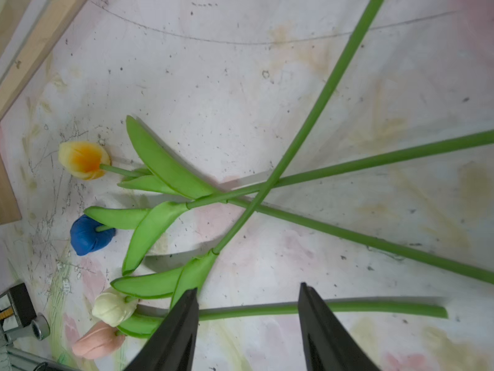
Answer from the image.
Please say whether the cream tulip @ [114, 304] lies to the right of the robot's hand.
No.
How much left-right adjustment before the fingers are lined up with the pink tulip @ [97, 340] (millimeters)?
159 mm to the left.
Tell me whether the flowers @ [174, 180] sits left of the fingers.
Yes.
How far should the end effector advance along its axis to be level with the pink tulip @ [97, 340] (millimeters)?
62 mm.
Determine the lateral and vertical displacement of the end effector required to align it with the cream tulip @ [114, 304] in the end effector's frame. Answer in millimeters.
129 mm to the left, 100 mm down.
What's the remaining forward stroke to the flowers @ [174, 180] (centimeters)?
7.7 cm.
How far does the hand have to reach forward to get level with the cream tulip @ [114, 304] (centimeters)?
6.5 cm.
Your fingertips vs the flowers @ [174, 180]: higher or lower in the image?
Lower.
